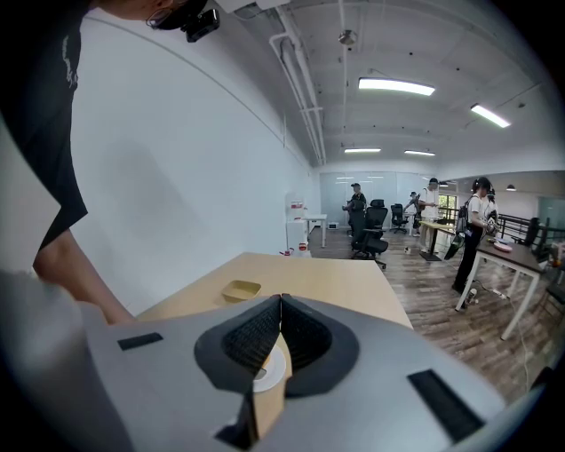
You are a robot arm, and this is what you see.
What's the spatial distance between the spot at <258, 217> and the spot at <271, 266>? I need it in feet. 2.0 ft
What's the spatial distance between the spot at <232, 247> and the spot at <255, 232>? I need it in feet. 1.1 ft
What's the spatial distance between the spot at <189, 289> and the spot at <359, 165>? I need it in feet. 17.8 ft
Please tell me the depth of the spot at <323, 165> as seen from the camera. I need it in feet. 15.1 ft
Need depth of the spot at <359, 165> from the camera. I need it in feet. 13.7 ft
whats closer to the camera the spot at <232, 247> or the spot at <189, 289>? The spot at <189, 289>
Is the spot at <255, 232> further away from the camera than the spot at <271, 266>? Yes
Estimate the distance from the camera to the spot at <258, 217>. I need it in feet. 4.3 ft
